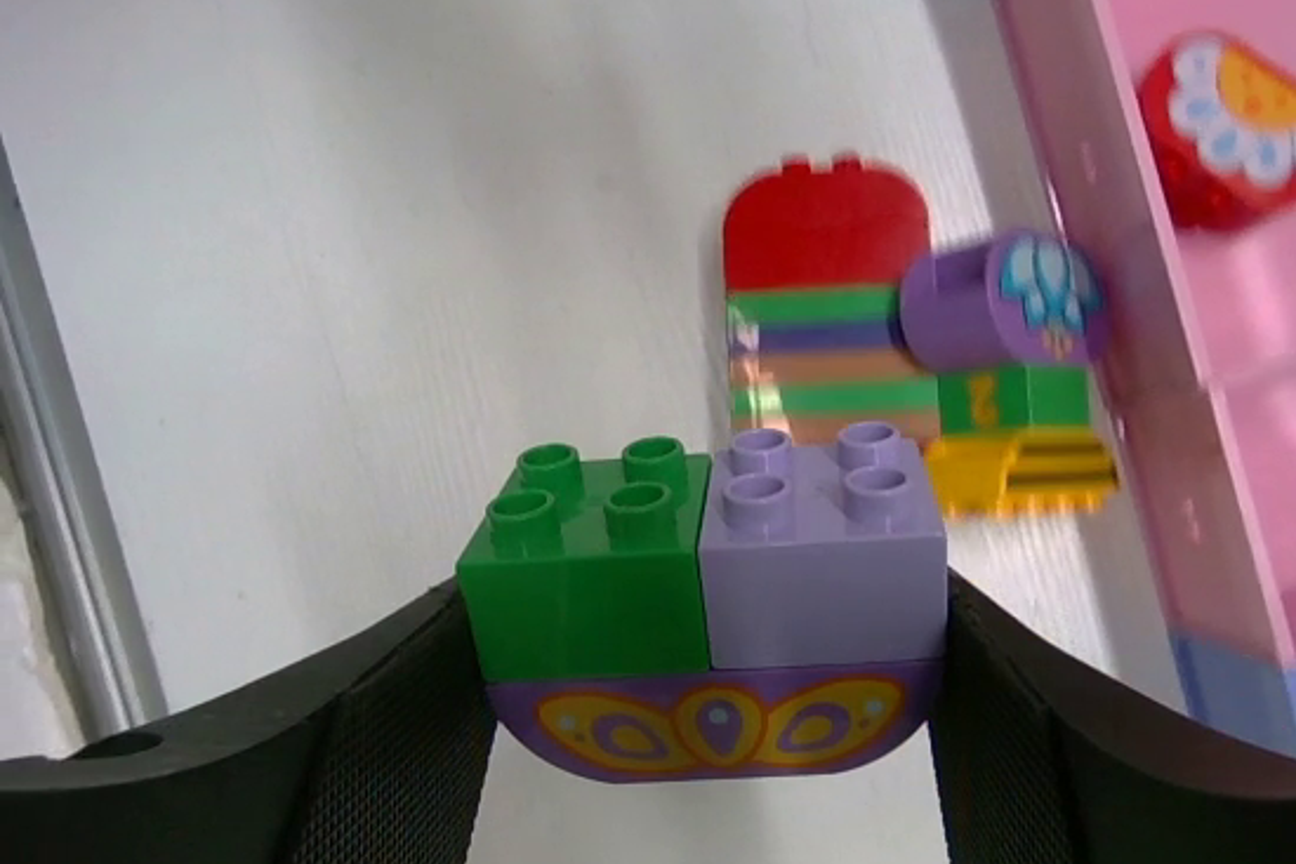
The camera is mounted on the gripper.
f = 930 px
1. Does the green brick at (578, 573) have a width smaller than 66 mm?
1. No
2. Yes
2.
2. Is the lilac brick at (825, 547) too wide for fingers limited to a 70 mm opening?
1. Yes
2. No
2.
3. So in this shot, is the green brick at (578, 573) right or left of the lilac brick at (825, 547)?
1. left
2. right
1.
